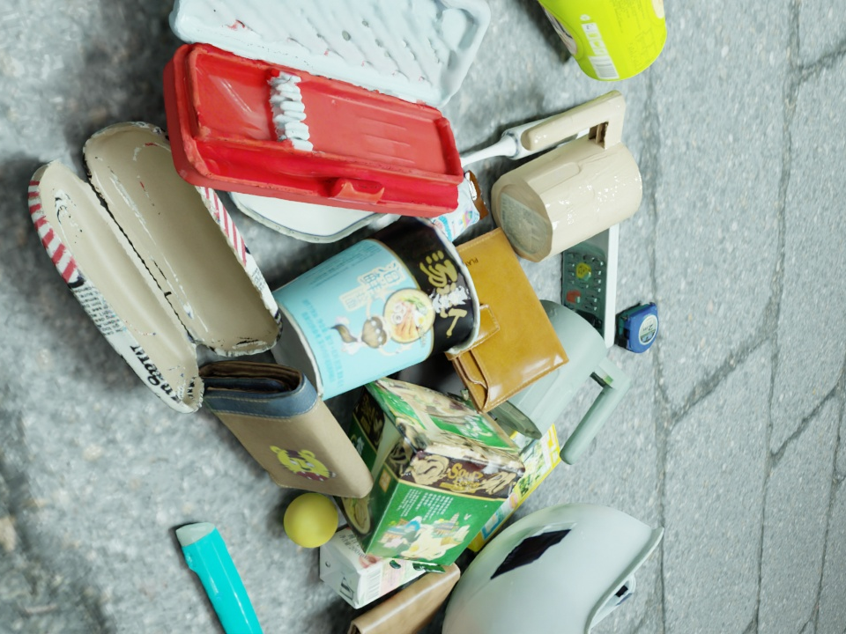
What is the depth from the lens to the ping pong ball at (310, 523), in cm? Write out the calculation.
Opposite edges: (283, 520), (338, 520)
Physical size parallel to the image plane ≈ 4.2 cm
Size in pixels = 338 − 283 = 55 px
Focal length ≈ 810 px
Distance = focal length × physical size ÷ size in pixels = 810 × 4.2 ÷ 55 = 61.9 cm
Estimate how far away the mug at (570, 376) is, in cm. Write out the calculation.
Opposite edges: (592, 326), (522, 434)
Physical size parallel to the image plane ≈ 11.9 cm
Size in pixels = √((592 − 522)² + (434 − 326)²) = 129 px
Distance = focal length × physical size ÷ size in pixels = 810 × 11.9 ÷ 129 = 74.7 cm
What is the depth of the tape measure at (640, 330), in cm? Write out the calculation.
Opposite edges: (639, 303), (639, 353)
Physical size parallel to the image plane ≈ 5.6 cm
Size in pixels = 353 − 303 = 50 px
Distance = focal length × physical size ÷ size in pixels = 810 × 5.6 ÷ 50 = 90.7 cm
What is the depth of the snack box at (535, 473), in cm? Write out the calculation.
Opposite edges: (521, 433), (475, 552)
Physical size parallel to the image plane ≈ 12.4 cm
Size in pixels = √((521 − 475)² + (552 − 433)²) = 128 px
Distance = focal length × physical size ÷ size in pixels = 810 × 12.4 ÷ 128 = 78.5 cm
